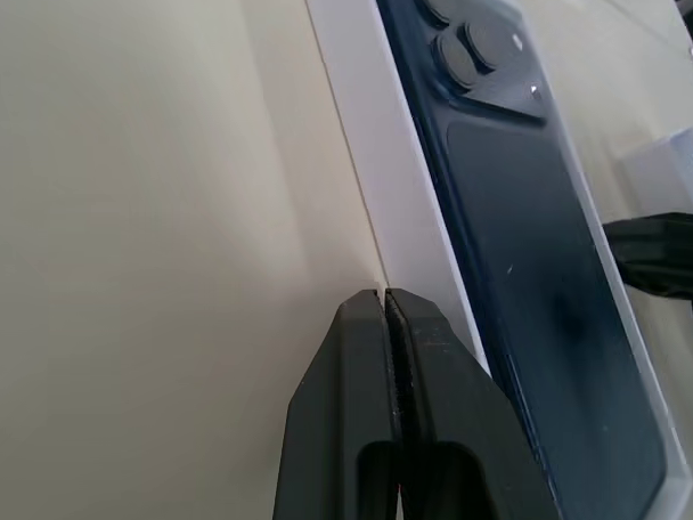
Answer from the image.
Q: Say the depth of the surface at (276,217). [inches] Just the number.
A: 3.9
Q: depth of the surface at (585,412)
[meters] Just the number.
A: 0.112
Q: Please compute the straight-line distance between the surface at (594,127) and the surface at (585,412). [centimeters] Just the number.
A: 20.1
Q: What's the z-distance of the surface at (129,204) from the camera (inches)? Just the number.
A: 3.1
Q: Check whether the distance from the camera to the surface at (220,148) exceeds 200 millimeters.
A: No.
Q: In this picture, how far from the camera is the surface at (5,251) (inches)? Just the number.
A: 2.6
